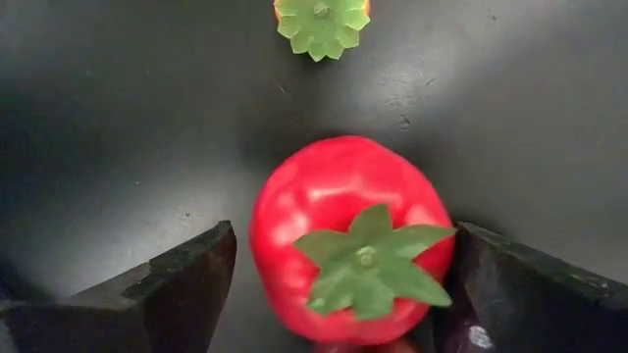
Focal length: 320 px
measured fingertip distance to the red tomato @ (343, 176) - 2.3 centimetres
